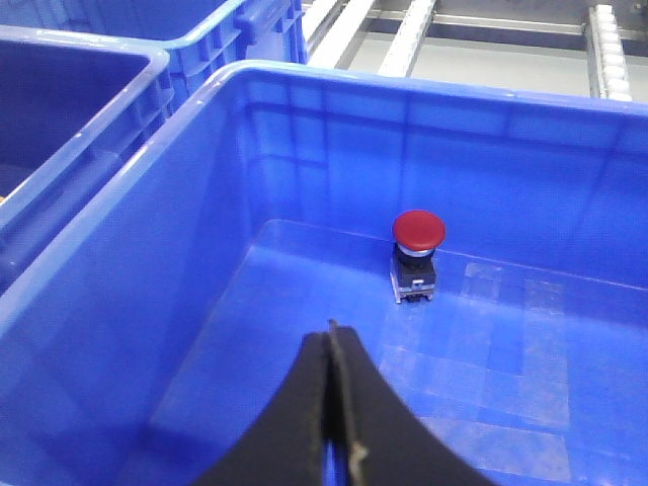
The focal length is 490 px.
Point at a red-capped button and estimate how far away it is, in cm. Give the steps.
Pixel: (419, 230)
Opposite edges: (393, 230), (444, 230)
Apparent size = 444 - 393 = 51 px
Actual size ≈ 3.6 cm
Distance = focal length × actual size / apparent size = 490 × 3.6 / 51 = 34.6 cm
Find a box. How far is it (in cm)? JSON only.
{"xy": [156, 324], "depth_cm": 31.8}
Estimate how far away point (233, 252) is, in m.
0.413
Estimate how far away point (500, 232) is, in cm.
39.3
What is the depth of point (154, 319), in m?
0.316
